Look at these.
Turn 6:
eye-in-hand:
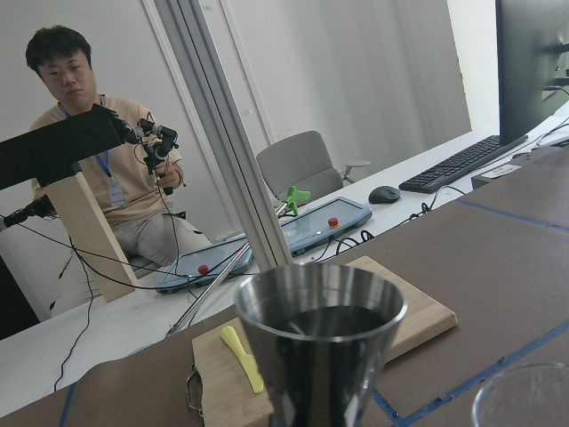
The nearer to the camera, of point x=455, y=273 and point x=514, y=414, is point x=514, y=414.
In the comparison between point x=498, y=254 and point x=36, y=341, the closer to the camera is point x=498, y=254.
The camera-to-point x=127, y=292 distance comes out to one hundred twenty-nine centimetres.
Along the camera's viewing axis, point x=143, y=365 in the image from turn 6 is sixty-seven centimetres out.
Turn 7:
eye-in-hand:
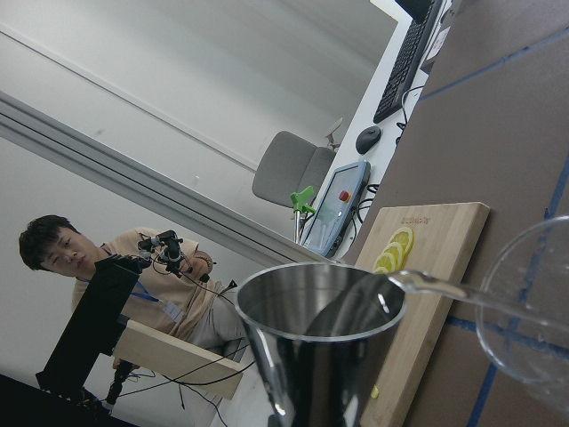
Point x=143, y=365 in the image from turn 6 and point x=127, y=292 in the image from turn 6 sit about sixty-seven centimetres from each other.
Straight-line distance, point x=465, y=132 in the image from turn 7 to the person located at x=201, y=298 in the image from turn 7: one hundred thirty-seven centimetres.
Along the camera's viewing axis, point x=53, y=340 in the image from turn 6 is one hundred seventeen centimetres out.
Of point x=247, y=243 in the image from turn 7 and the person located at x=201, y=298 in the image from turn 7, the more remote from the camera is the person located at x=201, y=298 in the image from turn 7.
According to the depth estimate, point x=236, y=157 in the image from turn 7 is two hundred seventy centimetres from the camera.
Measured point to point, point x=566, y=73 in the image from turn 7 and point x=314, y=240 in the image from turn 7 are eighty-two centimetres apart.
